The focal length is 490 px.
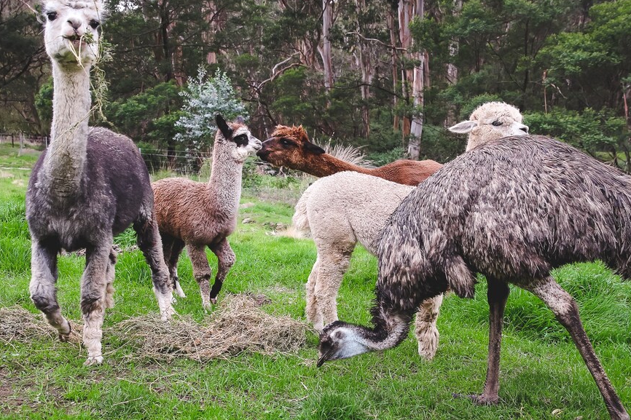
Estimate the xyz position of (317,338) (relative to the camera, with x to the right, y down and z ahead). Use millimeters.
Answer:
(18, 1220, 4742)

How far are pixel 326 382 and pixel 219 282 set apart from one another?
6.60 ft

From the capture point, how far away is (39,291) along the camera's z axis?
3.69 metres

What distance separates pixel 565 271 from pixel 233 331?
441 centimetres

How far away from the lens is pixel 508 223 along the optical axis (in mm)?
2941

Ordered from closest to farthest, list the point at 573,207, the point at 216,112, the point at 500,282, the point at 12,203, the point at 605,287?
1. the point at 573,207
2. the point at 500,282
3. the point at 605,287
4. the point at 12,203
5. the point at 216,112

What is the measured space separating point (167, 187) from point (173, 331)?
1873mm

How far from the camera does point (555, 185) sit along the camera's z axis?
298 cm

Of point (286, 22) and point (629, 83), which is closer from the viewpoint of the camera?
point (629, 83)

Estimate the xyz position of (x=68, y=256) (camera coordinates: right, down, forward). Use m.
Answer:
(-3.39, 0.63, 6.81)

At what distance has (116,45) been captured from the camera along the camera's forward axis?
20402 mm

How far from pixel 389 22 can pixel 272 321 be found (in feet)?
75.2

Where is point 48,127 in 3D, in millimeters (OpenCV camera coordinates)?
(-13790, -4307, 25427)

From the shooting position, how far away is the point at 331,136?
23.5 meters

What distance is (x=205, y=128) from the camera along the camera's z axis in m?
16.6

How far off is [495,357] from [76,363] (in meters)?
3.21

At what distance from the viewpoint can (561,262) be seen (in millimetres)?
3067

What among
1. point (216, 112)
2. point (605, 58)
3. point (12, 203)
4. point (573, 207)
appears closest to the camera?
point (573, 207)

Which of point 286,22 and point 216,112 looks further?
point 286,22

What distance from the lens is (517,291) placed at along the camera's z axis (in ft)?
18.2

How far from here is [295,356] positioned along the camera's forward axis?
4.37 meters

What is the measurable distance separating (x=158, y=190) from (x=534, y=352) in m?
4.32

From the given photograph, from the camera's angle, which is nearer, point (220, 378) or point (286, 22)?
point (220, 378)
